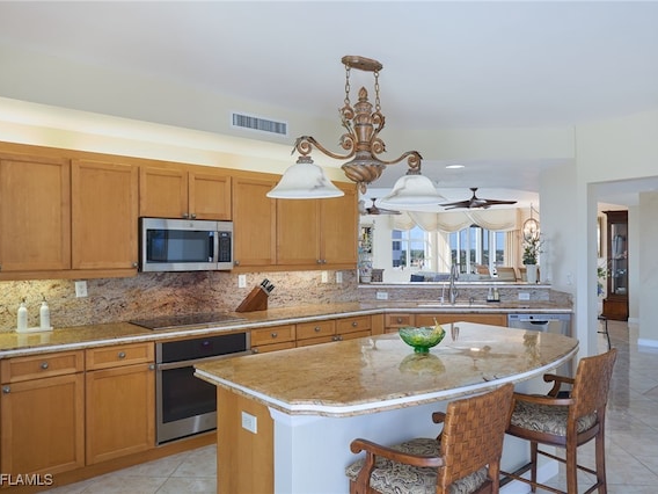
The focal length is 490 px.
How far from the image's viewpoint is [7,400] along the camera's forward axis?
2916 mm

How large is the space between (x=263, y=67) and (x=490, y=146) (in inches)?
103

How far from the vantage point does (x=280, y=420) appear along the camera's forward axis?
1.92 metres

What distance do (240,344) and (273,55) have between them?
6.97ft

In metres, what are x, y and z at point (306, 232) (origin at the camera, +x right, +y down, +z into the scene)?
(-0.22, -0.14, 4.79)

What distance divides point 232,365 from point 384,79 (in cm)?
224

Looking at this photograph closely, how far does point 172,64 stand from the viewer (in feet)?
10.7

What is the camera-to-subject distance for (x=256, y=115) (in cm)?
407

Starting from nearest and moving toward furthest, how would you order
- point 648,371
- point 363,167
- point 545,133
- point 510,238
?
point 363,167 < point 545,133 < point 648,371 < point 510,238

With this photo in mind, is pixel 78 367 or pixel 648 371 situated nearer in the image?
pixel 78 367

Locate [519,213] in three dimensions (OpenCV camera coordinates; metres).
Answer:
(5.25, -0.91, 13.43)

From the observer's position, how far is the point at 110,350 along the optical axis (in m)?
3.28

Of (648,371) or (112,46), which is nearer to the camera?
(112,46)

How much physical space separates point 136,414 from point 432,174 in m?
4.02

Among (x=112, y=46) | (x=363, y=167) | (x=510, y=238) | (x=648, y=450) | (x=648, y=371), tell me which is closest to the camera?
(x=363, y=167)

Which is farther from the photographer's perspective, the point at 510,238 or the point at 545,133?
the point at 510,238

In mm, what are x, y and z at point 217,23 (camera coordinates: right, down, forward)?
(-596, -1191, 2654)

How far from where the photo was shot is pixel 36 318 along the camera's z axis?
3.57m

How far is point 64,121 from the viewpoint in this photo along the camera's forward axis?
348 cm

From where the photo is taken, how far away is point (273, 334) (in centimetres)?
406

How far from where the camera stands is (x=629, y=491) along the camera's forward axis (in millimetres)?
2977

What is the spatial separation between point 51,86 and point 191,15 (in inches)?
46.7

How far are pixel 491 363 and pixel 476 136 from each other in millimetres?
3134
